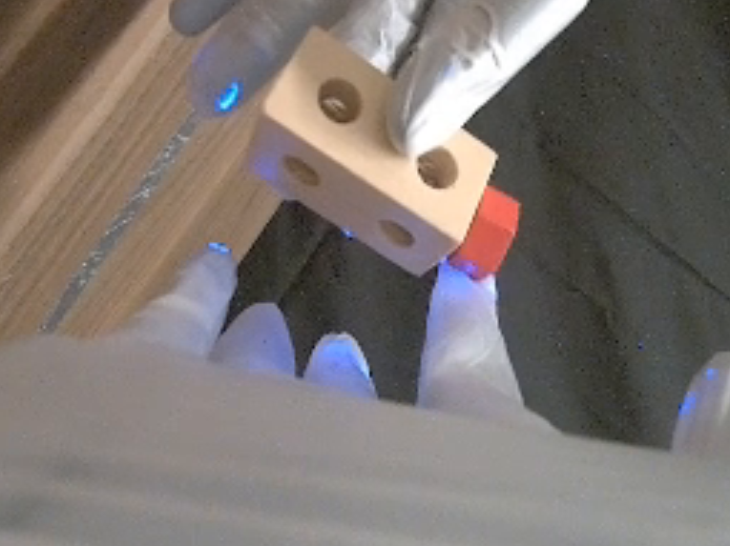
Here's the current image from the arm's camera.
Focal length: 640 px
Depth estimate for the wooden block located at column 376, row 155, please. A rough figure will do. Reply in plain English. Answer: Seen from the camera, the wooden block located at column 376, row 155 lies at a depth of 18 centimeters.
Is the spot at pixel column 15, row 24 less than 50 centimeters away from where the picture was taken? Answer: Yes
How far off is the spot at pixel column 64, row 184 from whoever took this picture? A rough figure will do. Reply in plain English. Answer: Seen from the camera, the spot at pixel column 64, row 184 lies at a depth of 29 centimeters.
The spot at pixel column 350, row 270 — depth? A rough figure will do. Reply in plain English. Answer: Seen from the camera, the spot at pixel column 350, row 270 lies at a depth of 62 centimeters.
The spot at pixel column 365, row 281 — depth? A rough figure will do. Reply in plain English. Answer: The range from the camera to the spot at pixel column 365, row 281 is 62 centimeters.
